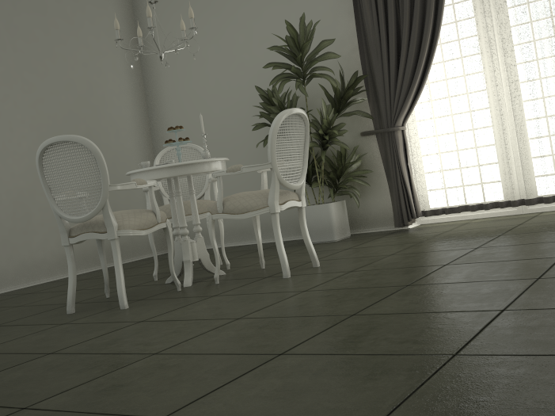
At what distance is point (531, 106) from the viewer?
5865mm

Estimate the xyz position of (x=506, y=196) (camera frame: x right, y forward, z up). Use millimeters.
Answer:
(1988, 6123, 106)

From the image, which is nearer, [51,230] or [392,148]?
[392,148]

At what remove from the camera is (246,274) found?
4.91 meters

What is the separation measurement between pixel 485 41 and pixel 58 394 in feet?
16.2

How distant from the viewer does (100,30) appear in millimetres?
7679

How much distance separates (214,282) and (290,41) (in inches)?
96.0

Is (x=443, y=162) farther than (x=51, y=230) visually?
No

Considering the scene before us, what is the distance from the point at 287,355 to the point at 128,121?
234 inches

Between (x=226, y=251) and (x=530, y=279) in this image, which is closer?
(x=530, y=279)

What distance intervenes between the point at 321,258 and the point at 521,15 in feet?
8.88

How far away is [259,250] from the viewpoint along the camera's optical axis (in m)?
5.06

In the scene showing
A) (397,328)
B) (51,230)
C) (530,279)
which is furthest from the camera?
(51,230)

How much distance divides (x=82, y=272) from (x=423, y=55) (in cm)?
395

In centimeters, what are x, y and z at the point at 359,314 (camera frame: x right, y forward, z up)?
(34, 294, -44)

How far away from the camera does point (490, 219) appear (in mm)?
6267

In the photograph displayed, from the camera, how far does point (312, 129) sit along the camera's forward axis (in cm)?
708

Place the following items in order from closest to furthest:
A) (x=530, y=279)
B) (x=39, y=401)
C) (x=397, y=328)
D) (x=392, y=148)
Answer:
(x=39, y=401) → (x=397, y=328) → (x=530, y=279) → (x=392, y=148)

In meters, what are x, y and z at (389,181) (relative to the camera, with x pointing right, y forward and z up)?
(1.04, 6.52, 0.25)

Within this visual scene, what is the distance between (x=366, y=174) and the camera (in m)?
6.82

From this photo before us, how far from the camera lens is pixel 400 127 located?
6269 millimetres

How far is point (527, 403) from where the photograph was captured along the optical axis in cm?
164

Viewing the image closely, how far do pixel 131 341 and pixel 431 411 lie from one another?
1722 millimetres
